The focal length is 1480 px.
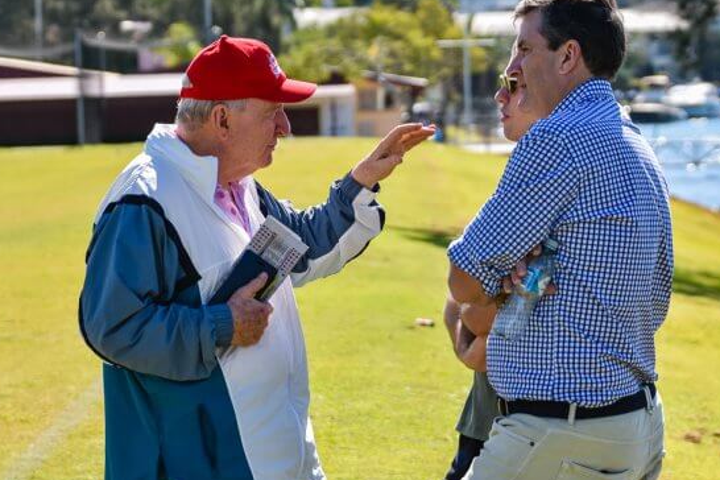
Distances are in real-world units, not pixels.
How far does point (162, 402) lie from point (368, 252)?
12525mm

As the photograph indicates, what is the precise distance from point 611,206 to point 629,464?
674 millimetres

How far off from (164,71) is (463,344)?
66.3m

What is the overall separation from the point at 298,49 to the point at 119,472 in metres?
72.4

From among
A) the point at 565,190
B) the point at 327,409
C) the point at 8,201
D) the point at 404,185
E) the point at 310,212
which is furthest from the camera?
the point at 404,185

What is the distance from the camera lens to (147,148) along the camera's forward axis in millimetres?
4054

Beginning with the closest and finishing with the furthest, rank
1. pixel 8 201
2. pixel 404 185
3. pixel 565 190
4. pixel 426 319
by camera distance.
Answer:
pixel 565 190, pixel 426 319, pixel 8 201, pixel 404 185

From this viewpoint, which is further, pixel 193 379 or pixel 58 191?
pixel 58 191

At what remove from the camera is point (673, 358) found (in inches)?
457

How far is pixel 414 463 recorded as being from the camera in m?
7.59

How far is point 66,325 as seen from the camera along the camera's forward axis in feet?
37.5

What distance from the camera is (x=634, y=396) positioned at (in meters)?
3.74

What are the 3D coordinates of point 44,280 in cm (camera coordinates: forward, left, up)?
(1394, 298, -38)

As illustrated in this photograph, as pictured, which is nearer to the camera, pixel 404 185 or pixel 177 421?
pixel 177 421

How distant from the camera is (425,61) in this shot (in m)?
79.7

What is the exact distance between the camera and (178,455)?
3.94 meters

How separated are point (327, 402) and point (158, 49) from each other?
61.2 metres

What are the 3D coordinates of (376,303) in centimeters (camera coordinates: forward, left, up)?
(1273, -14, -55)

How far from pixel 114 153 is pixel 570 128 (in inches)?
1321

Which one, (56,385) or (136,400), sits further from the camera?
(56,385)

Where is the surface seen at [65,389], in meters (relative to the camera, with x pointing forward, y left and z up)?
(9.08, 1.81, -0.92)

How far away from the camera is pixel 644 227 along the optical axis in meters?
3.69

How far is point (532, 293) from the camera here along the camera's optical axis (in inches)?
142
